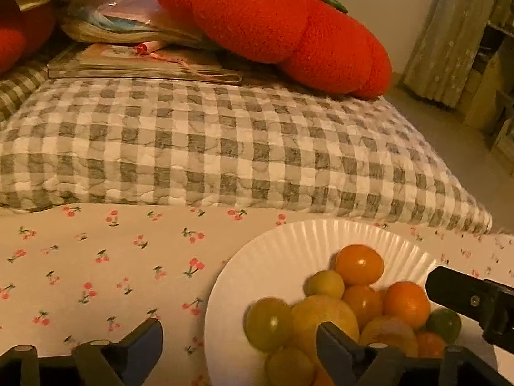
**Between the green fruit at pixel (270, 318) and the grey checked bed cover at pixel (84, 139), which one has the shorter length in reality?**
the green fruit

**To drag the green fruit at pixel (270, 318) across to the grey checked bed cover at pixel (84, 139), does it go up or down in the image?**
up

**Given the white plate at pixel (275, 264), is the grey checked bed cover at pixel (84, 139) left or right of it in the image?**
left

**Left or right: which way does the cherry-print cloth at pixel (55, 279) travel to reach the white plate at pixel (275, 264) in this shot?**
right

**Moving the green fruit at pixel (270, 318) toward the cherry-print cloth at pixel (55, 279): is that a move to the left or to the right in this view?**
left

**Image-space vertical direction needed to move the cherry-print cloth at pixel (55, 279) onto the grey checked bed cover at pixel (84, 139): up or down?**
up

